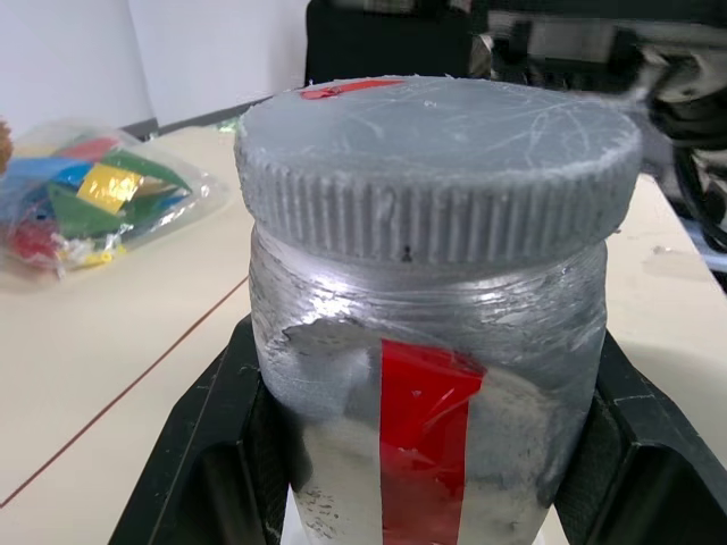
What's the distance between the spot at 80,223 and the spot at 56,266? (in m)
0.039 m.

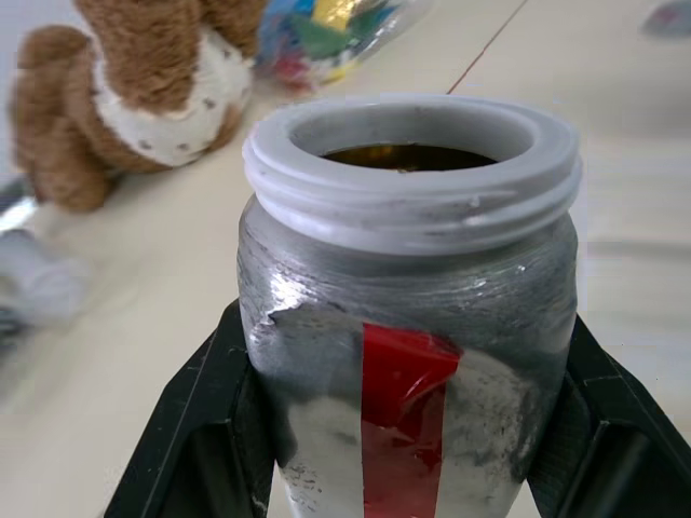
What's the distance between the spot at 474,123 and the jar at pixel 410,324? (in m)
0.034 m.

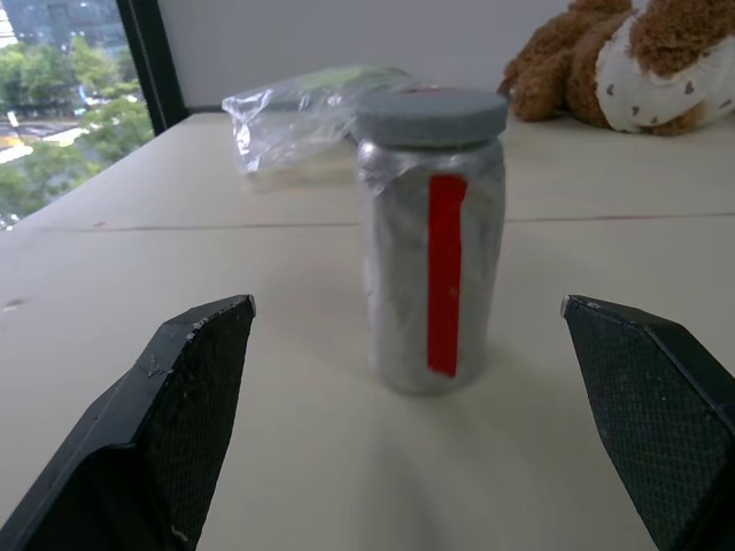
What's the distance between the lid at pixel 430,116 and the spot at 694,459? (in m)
0.095 m.

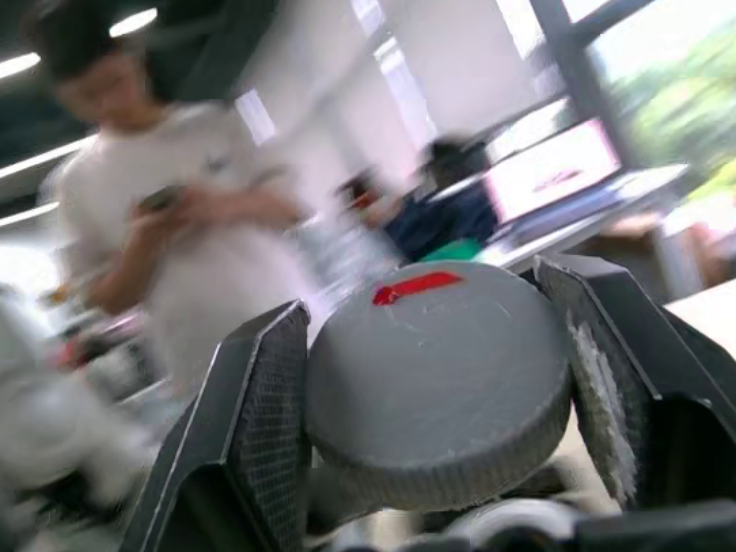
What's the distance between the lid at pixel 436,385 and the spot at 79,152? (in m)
1.160 m.

